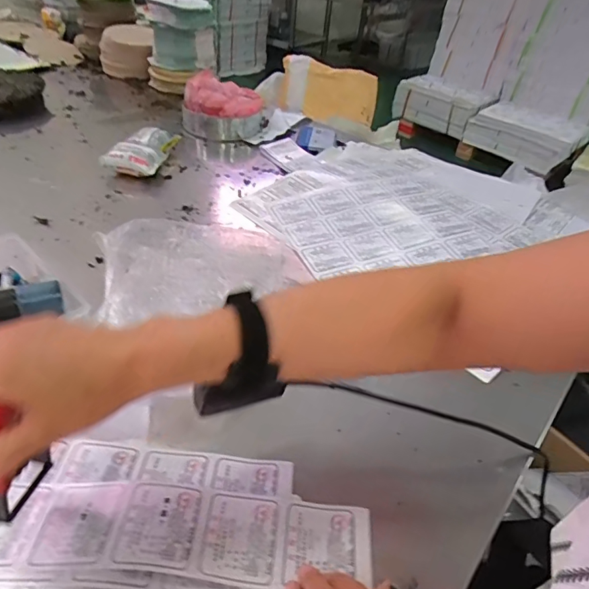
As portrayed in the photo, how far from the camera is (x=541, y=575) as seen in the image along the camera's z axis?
1.255 ft

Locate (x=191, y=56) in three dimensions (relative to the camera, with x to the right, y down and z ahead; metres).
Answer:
(-0.237, -0.550, 1.095)

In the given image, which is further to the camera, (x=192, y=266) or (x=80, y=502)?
(x=192, y=266)

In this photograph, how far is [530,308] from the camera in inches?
10.82

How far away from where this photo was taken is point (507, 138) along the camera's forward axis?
251.5 cm

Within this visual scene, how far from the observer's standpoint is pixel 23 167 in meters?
0.81

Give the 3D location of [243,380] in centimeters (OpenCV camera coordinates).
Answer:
(-3.5, 5.9, 32.0)

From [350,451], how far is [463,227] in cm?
42.7

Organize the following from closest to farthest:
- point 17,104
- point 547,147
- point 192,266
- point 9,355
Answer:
point 9,355
point 192,266
point 17,104
point 547,147

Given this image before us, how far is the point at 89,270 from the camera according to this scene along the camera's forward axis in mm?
606

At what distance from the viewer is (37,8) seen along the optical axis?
54.75 inches

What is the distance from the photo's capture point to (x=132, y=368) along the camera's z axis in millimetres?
296

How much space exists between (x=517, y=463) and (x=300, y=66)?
125.8cm

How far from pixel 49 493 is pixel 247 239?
0.40m

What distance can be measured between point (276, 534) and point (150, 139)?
706mm

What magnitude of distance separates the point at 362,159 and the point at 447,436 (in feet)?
1.99

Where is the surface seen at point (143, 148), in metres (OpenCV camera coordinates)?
(-0.256, -0.248, 0.805)

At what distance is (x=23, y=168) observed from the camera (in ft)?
2.64

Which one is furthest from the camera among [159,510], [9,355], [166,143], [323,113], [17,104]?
[323,113]

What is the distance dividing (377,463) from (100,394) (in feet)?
0.90

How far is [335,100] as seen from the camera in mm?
1444

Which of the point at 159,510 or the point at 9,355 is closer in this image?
the point at 9,355

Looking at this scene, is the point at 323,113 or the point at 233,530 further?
the point at 323,113
